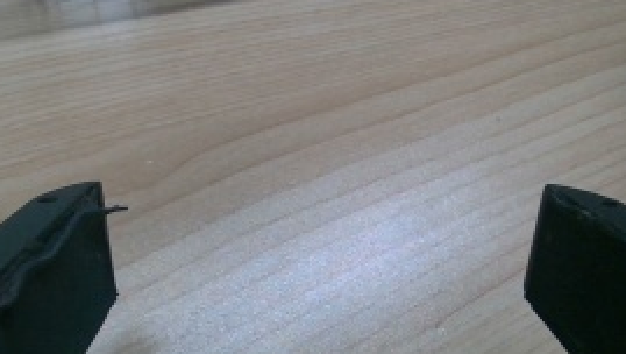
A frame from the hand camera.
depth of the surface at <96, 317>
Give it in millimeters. 90 millimeters from the camera.
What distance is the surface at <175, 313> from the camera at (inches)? I'd estimate 4.9 inches.
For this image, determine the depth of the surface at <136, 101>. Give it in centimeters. 15.9 centimeters from the camera.
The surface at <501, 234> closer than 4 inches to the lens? Nope.
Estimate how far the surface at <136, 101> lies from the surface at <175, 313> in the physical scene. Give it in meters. I'd say 0.071 meters.
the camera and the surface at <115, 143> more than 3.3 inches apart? Yep.
